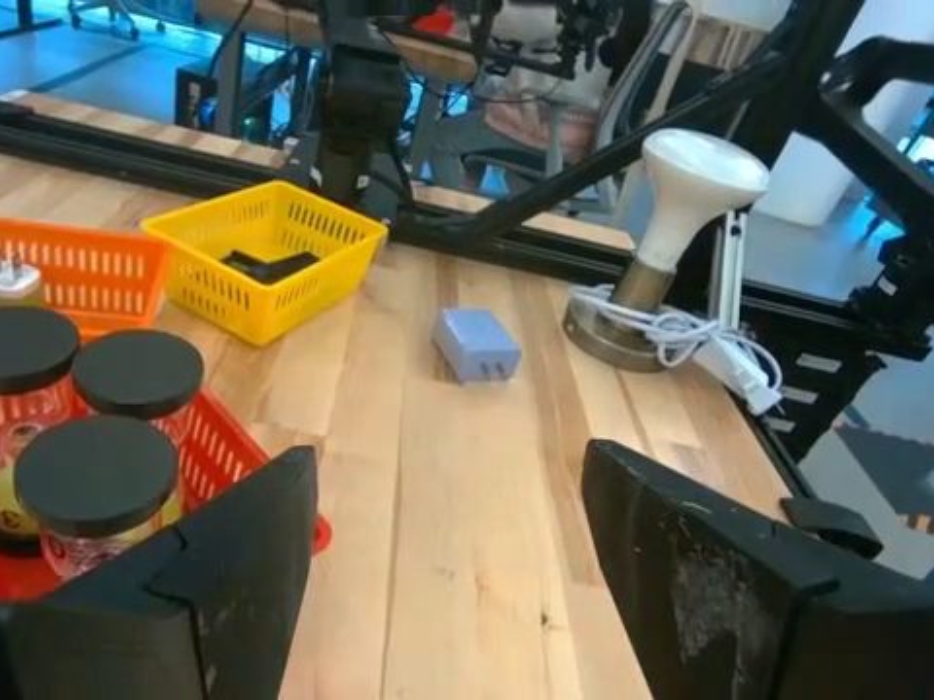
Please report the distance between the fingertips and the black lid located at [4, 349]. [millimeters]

192 millimeters

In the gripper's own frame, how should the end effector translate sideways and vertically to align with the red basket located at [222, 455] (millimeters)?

92 millimeters to the left, 85 millimeters down

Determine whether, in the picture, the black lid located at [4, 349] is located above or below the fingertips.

above

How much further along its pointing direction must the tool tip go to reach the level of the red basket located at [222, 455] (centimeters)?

15.7 centimeters

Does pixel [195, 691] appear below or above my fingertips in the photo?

below

